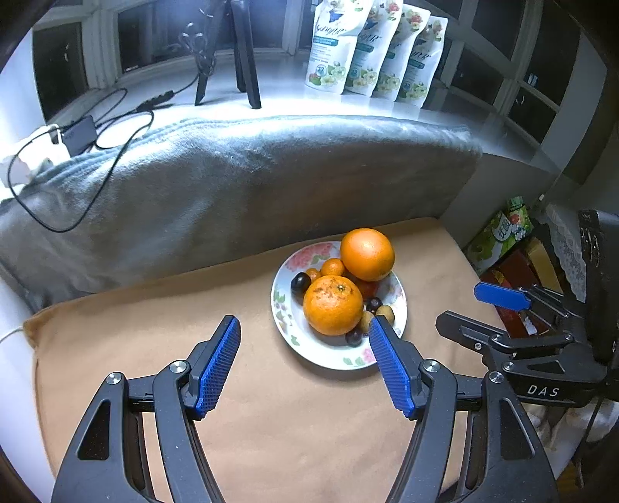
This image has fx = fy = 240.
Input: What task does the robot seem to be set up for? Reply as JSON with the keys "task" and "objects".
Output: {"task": "picking up or arranging items on a table", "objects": ["fruit", "plate"]}
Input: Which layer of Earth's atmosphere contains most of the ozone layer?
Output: The stratosphere
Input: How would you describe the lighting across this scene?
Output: Bright indoor light, dark outside the windows
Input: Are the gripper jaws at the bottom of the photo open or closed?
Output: The gripper jaws are open.
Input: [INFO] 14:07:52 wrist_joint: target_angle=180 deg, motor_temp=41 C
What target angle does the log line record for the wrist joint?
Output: 180 degrees
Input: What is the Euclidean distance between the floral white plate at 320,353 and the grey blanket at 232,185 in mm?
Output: 207 millimetres
